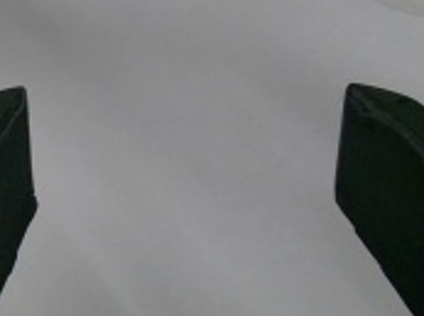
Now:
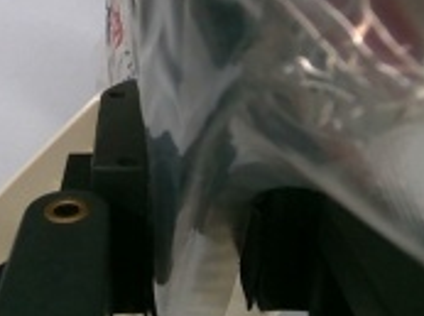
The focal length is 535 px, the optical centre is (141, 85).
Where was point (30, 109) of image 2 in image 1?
out of view
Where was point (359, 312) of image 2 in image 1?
on the gripper
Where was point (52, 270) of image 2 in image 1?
on the gripper
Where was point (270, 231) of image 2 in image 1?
on the gripper
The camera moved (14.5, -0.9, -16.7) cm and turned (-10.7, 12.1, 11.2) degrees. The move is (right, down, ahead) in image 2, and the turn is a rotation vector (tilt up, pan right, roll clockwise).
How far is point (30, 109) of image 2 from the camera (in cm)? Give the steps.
In image 1: out of view, so can't triangulate
Depth ≈ 36.7 cm
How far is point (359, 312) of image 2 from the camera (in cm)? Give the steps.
In image 1: it moves with the camera, so can't triangulate
Depth ≈ 6.0 cm
